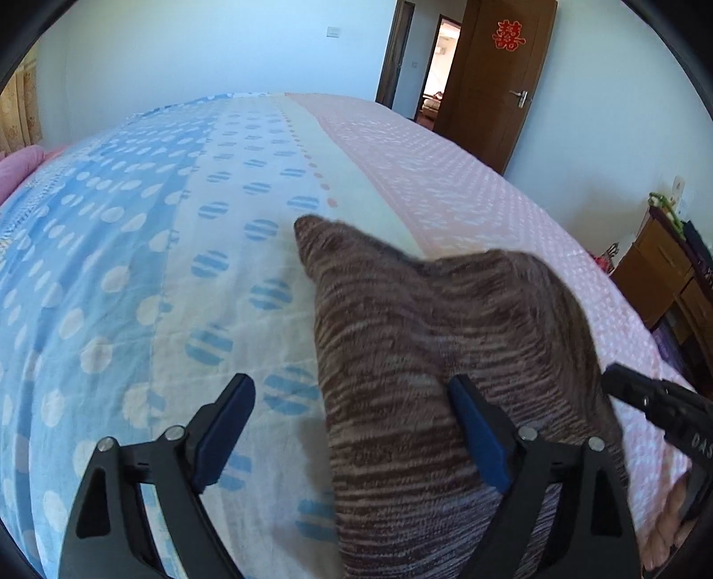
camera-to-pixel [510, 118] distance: 144.8 centimetres.
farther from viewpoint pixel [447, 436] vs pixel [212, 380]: Pixel [212, 380].
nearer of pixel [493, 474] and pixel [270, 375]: Pixel [493, 474].
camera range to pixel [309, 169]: 32.0 centimetres.
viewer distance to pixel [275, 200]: 25.8 centimetres.
